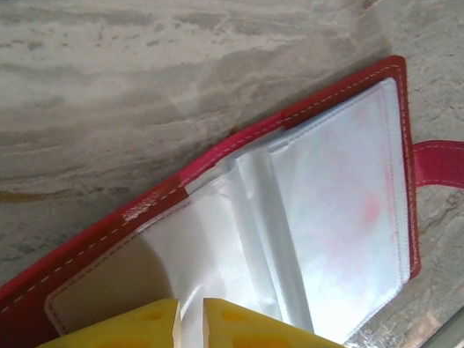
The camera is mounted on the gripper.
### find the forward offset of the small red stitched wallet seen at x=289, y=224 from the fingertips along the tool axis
29mm.

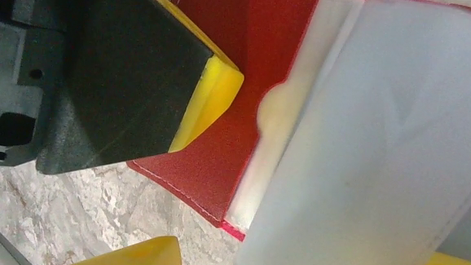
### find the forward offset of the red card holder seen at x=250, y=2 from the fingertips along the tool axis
69mm.

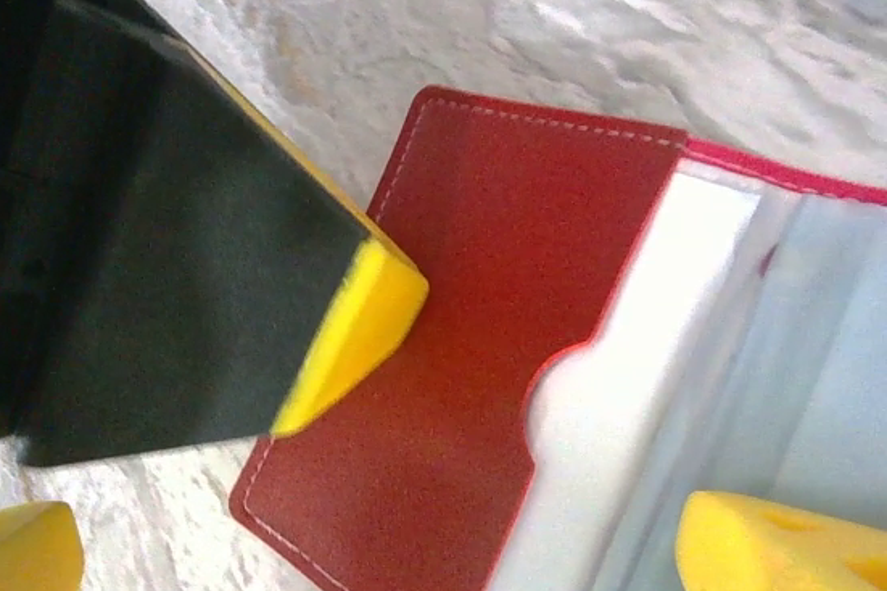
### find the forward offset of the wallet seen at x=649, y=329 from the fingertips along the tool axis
29mm.

